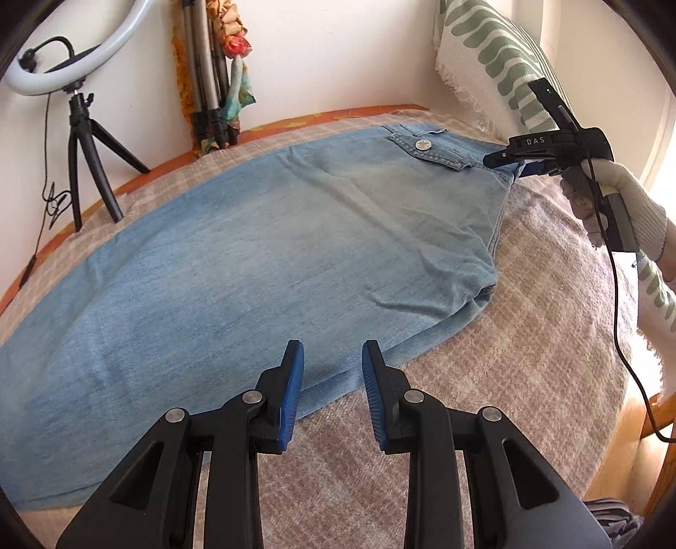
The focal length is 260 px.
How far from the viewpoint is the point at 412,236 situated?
0.20m

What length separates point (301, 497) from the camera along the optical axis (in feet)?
0.33

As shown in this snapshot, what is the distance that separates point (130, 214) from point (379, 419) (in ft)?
1.14

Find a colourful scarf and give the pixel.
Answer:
(237, 63)

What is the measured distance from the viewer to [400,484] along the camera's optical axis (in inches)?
4.03

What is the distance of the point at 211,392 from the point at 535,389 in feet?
0.69

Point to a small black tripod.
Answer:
[94,162]

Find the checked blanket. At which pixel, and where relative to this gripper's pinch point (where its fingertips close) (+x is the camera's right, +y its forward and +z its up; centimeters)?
(528, 338), offset (14.4, 1.7, -0.9)

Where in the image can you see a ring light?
(64, 72)

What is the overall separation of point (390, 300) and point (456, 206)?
0.13m

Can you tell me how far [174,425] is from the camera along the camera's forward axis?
5.8cm

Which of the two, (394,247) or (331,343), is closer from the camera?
(331,343)

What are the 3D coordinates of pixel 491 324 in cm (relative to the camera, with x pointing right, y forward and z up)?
(11.2, 15.7, -3.2)

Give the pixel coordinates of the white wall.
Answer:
[338,55]

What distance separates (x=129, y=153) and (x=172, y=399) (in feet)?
1.23

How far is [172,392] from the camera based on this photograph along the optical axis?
127 millimetres

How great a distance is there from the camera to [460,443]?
6.2 centimetres

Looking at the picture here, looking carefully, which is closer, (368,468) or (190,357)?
(368,468)

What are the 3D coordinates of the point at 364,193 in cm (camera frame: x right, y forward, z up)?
(3.0, 23.7, 8.2)

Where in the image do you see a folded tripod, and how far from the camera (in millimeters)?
(203, 76), 236 millimeters

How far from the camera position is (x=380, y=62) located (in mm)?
422

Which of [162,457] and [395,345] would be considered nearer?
[162,457]

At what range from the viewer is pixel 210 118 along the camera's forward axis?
0.917ft
